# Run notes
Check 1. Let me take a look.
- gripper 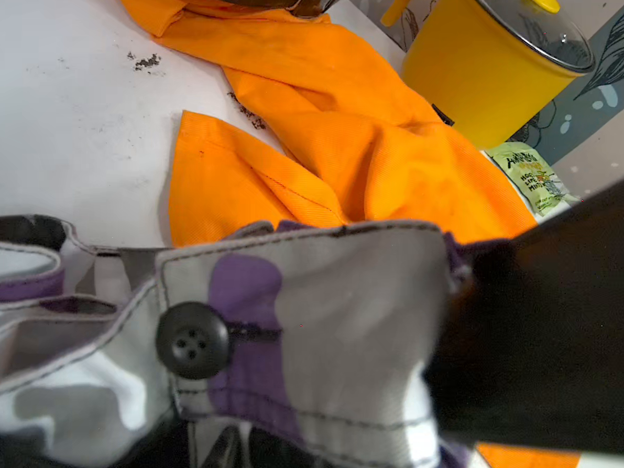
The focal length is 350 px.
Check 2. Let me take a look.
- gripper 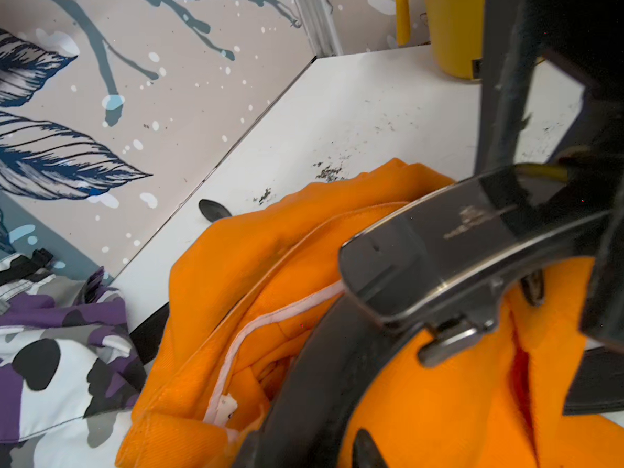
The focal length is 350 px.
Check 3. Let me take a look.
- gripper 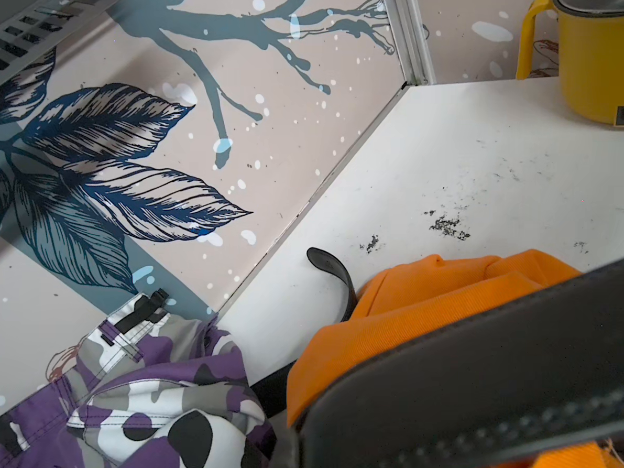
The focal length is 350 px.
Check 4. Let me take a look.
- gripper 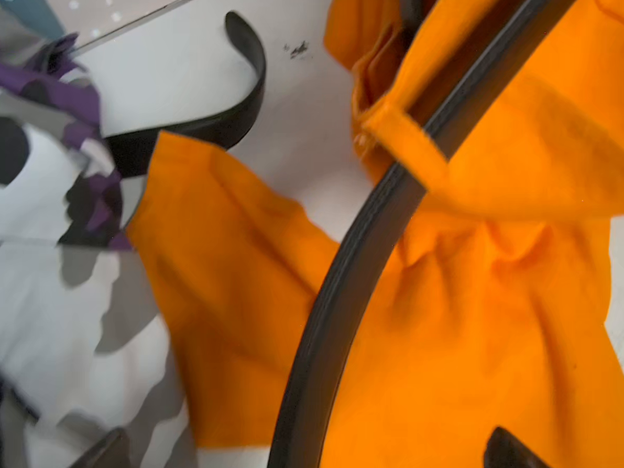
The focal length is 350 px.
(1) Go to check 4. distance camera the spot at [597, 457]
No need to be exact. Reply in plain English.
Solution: I'd estimate 21 cm.
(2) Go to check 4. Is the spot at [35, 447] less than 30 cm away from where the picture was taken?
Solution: Yes
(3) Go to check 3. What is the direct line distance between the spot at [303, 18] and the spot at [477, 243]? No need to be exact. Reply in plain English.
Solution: My estimate is 40 cm.
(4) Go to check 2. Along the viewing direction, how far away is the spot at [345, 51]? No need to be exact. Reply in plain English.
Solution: Depth: 74 cm.
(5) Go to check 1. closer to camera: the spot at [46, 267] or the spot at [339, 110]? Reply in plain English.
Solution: The spot at [46, 267] is the nearer one.
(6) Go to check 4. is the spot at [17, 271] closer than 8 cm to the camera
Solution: No
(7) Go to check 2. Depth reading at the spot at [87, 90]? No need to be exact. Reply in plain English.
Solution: The camera is 46 cm from the spot at [87, 90].
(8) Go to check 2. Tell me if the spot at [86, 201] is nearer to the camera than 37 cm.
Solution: No
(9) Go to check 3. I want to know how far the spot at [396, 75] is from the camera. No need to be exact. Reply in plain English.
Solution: It's 70 cm away.
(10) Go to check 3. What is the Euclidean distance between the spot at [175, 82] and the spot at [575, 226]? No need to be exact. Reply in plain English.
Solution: It's about 47 cm.
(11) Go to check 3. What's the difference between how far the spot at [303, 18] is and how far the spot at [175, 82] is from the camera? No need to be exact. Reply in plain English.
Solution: That's about 10 cm.
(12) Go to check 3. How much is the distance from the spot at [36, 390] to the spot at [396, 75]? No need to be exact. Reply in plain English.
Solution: Best guess: 73 cm.
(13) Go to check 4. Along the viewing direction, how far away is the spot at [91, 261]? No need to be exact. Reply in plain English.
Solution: Roughly 19 cm.
